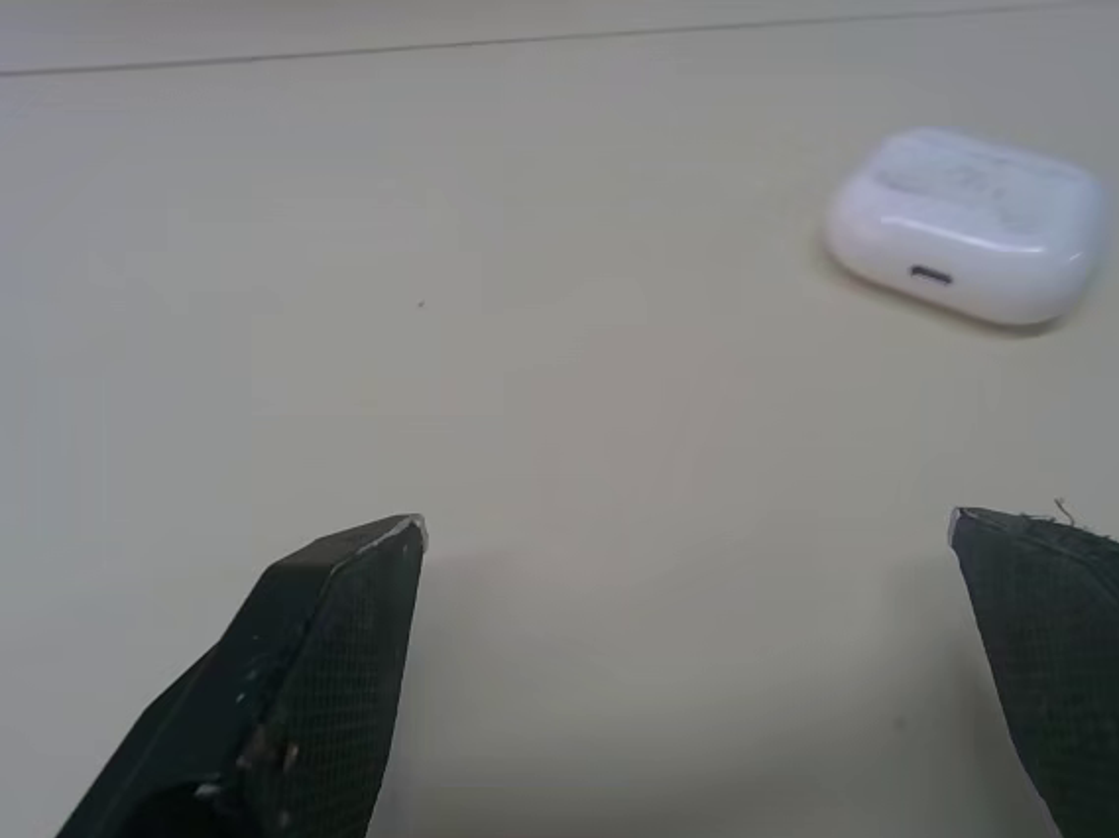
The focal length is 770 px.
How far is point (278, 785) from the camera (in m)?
0.061
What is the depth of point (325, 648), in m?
0.069
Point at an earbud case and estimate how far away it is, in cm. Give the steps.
Location: (964, 221)
Opposite edges: (845, 182), (1099, 267)
Size in the image = sqrt((1099 - 845)^2 + (267 - 182)^2) = 268 px
Real size: about 5.2 cm
Depth = focal length * real size / size in the image = 770 * 5.2 / 268 = 14.9 cm
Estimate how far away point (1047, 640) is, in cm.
7.9
